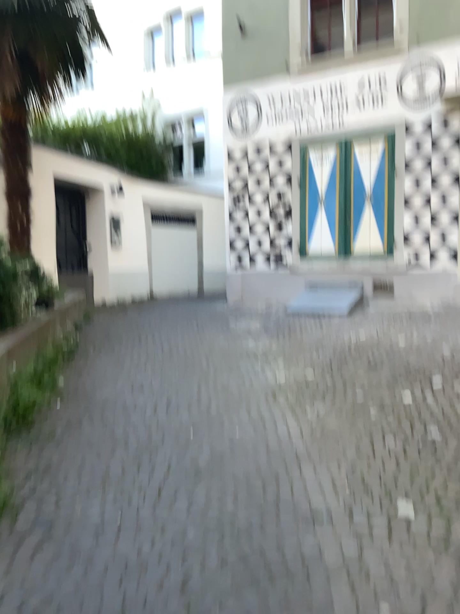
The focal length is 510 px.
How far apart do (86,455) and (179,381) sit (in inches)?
59.3

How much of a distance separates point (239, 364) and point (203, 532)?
8.94 ft

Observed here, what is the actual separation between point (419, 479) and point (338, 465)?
0.41 meters

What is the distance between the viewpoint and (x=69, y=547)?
2016 mm

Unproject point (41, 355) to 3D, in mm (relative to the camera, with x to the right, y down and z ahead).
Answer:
(-1534, 445, 4180)

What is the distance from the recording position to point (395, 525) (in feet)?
7.15

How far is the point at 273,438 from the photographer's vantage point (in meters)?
3.09

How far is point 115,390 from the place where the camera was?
3.92 m

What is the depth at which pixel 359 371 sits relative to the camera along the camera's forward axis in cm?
444

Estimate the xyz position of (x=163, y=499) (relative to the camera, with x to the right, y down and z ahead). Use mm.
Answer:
(-305, 916, 2369)

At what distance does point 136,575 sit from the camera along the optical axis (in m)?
1.86

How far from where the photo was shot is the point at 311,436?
313 cm

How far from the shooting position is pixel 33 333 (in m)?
4.30

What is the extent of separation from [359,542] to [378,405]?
1603 millimetres

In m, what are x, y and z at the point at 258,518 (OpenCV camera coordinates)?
(0.13, 0.95, 2.25)

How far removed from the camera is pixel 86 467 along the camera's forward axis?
2.64 m

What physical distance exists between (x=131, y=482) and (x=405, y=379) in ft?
8.19

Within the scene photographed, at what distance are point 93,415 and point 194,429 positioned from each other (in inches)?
27.6
